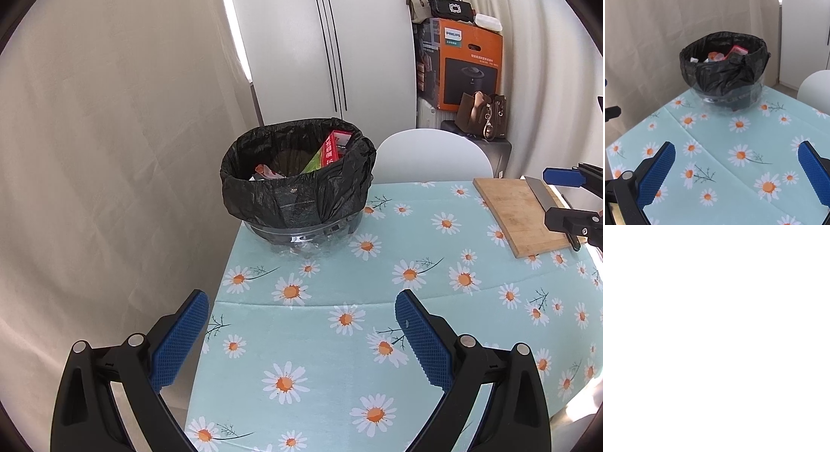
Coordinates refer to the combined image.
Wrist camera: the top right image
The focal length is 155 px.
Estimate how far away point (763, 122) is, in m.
0.43
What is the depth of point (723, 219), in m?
0.24
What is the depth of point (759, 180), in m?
0.30
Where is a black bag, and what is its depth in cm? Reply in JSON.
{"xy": [726, 73], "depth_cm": 32.5}
